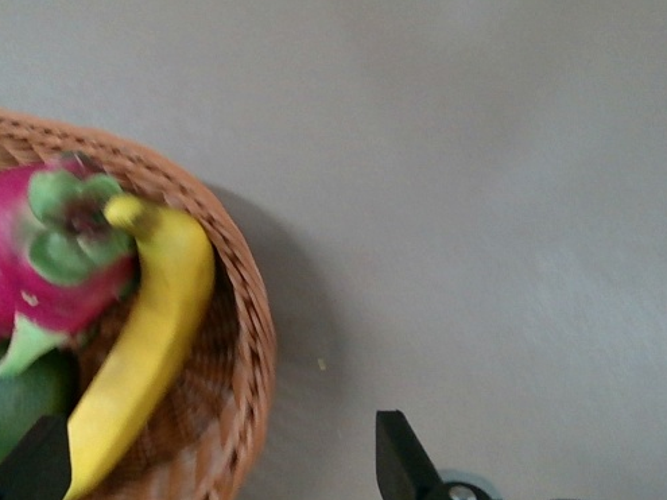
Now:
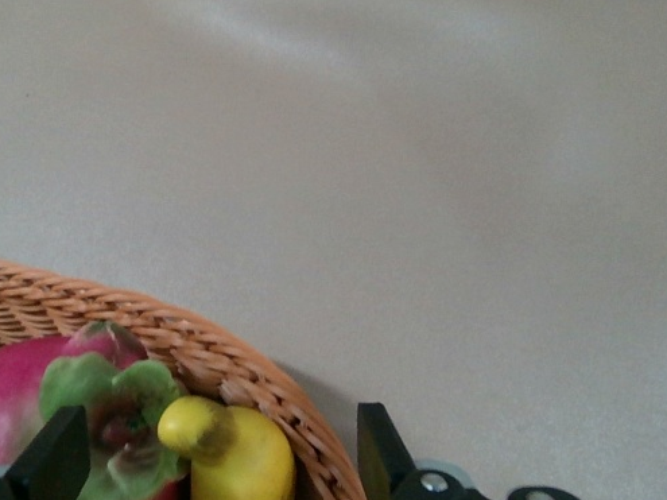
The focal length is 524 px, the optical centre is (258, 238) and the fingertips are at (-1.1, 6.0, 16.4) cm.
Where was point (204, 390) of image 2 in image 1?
[152, 202]
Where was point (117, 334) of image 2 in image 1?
[83, 160]
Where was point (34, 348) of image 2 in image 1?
[23, 171]
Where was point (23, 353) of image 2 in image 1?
[15, 175]
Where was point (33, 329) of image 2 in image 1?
[23, 161]
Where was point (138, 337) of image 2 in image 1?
[101, 164]
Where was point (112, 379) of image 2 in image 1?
[78, 188]
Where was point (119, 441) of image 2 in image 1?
[85, 227]
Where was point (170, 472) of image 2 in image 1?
[122, 248]
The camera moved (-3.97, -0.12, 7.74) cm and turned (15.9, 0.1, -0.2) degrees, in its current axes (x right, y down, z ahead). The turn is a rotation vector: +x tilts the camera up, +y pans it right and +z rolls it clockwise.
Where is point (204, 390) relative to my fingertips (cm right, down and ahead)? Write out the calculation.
In image 1: (152, 202)
Lens distortion: small
With the camera's turn undone = (152, 202) rotated by (-15.9, -0.1, 0.2) degrees = (149, 349)
Shift in x = 149 - 204 = -55 px
Pixels from centre = 149 - 258 = -109 px
Depth = (focal length · move right - pixels from centre · move ahead) / shift = (524 · (-3.97) - (-109) · 7.74) / (-55) = (-2080.28 - (-843.66)) / (-55) = -1236.62 / (-55) = 22.5 cm
Right of the camera = (x - centre x) · depth / focal length = (204 - 258) · 22.5 / 524 = -2.3 cm
Down from the camera = (y - centre y) · depth / focal length = (390 - 238) · 22.5 / 524 = 6.5 cm
Offset = (right, down, depth) - fingertips = (-2.3, 6.5, 22.5) - (-1.1, 6.0, 16.4) = (-1.2, 0.5, 6.1) cm
Between the fingers? no
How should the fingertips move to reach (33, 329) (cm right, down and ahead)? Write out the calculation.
In image 1: (23, 161)
Lens distortion: small, but the shift is too small to rely on once the turn is undone
Estimated depth ≈ 26.4 cm
Right of the camera = (x - centre x) · depth / focal length = (33 - 258) · 26.4 / 524 = -11.3 cm
Down from the camera = (y - centre y) · depth / focal length = (329 - 238) · 26.4 / 524 = 4.6 cm
Offset = (right, down, depth) - fingertips = (-11.3, 4.6, 26.4) - (-1.1, 6.0, 16.4) = (-10.2, -1.4, 10.0) cm
Between the fingers? no
